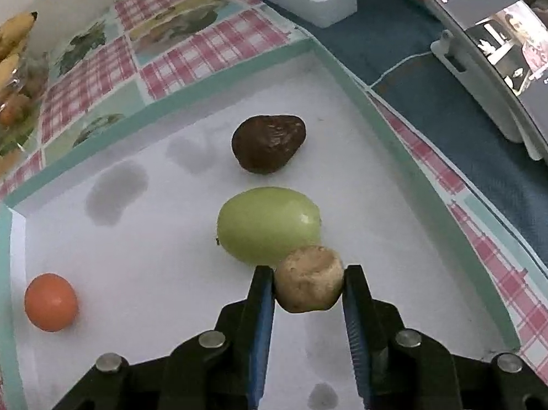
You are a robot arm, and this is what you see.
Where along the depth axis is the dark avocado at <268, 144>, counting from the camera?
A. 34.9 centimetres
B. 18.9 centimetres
B
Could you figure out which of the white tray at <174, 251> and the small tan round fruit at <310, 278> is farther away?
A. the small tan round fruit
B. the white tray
B
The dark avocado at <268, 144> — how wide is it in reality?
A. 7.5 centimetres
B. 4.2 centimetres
B
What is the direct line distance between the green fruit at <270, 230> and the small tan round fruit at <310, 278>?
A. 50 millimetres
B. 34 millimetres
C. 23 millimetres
A
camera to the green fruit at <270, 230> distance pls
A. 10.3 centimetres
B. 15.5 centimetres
B
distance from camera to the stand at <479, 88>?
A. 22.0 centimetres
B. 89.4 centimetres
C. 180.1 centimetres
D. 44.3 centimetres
A
